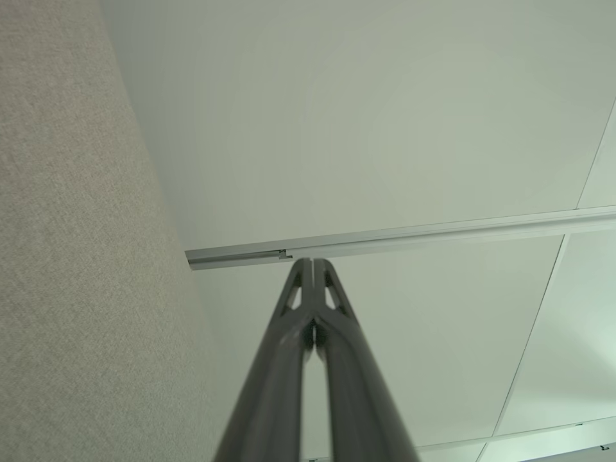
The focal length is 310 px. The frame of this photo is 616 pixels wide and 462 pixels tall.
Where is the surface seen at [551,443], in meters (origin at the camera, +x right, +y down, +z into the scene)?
(1.091, 0.953, 1.281)

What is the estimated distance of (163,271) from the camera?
35.8 cm

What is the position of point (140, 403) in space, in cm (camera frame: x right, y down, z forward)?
(-14.5, 15.0, 26.9)

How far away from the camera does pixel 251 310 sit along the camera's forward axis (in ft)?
2.90

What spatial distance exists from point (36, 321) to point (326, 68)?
59.0 centimetres

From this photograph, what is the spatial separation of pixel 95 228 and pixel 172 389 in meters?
0.19

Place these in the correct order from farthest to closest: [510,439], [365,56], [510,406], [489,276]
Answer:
1. [510,439]
2. [510,406]
3. [489,276]
4. [365,56]

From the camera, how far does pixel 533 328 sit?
0.98 m

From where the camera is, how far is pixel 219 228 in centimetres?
75.2

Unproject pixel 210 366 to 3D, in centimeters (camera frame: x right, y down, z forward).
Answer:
(-14.8, 20.6, 47.3)

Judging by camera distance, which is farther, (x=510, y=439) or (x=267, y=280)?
(x=510, y=439)

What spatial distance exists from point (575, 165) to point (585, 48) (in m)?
0.26

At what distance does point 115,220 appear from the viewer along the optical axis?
27.8cm

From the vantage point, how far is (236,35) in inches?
22.39

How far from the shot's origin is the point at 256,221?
0.75m

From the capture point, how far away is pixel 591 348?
1053 mm

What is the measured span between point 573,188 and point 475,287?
0.35 metres

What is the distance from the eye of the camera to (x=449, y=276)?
868 mm

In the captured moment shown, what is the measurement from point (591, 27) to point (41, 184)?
3.015 feet

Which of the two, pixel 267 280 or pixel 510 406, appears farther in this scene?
pixel 510 406

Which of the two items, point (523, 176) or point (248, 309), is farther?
point (248, 309)

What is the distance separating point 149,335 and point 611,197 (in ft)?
3.53

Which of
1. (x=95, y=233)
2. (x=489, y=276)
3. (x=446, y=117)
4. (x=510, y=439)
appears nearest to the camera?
(x=95, y=233)
